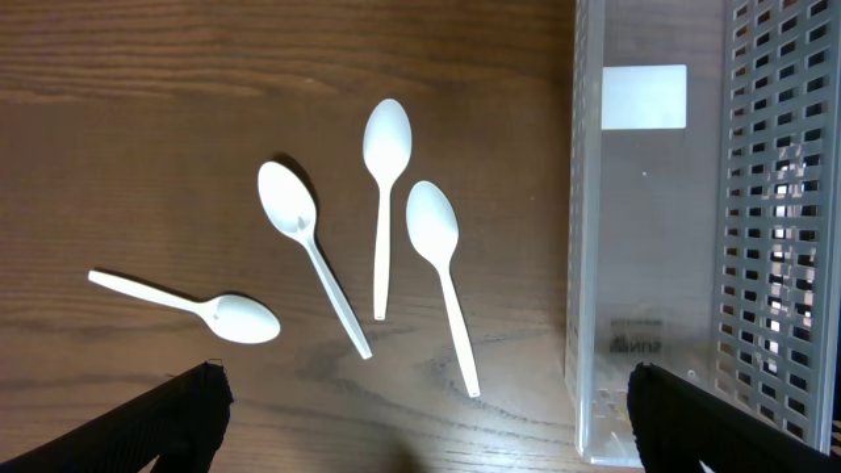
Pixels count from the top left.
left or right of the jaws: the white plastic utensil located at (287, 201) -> Left.
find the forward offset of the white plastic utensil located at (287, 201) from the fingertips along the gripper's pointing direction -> Approximately 233 millimetres.
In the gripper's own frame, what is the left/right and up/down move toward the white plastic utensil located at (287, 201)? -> Left 104 millimetres; down 47 millimetres.
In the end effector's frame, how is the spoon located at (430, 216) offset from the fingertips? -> Right 5 millimetres; down 56 millimetres; forward 227 millimetres.
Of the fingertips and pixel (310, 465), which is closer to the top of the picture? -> The fingertips.
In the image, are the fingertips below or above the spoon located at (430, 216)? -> Below.
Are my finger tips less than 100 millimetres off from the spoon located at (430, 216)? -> No.
